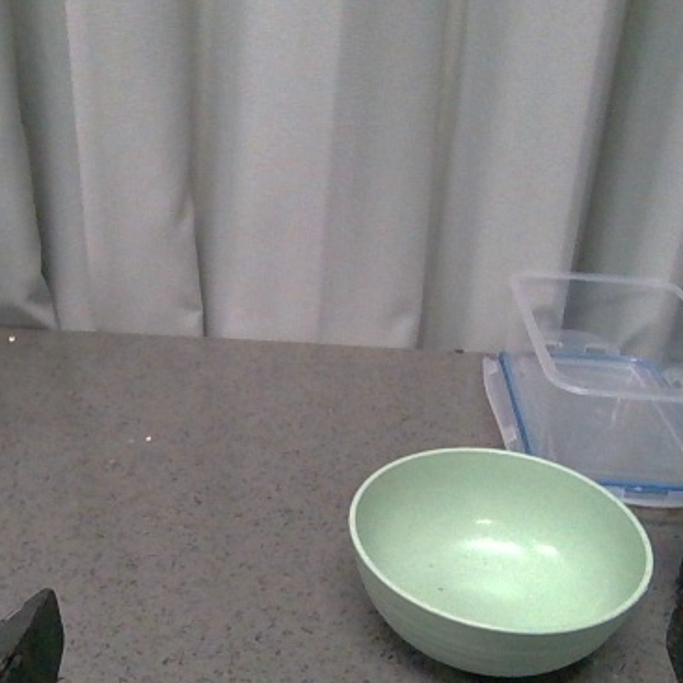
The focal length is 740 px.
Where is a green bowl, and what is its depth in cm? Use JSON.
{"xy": [501, 559], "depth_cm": 39.7}
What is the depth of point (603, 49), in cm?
53.3
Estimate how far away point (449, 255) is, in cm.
63.7
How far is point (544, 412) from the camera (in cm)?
47.7
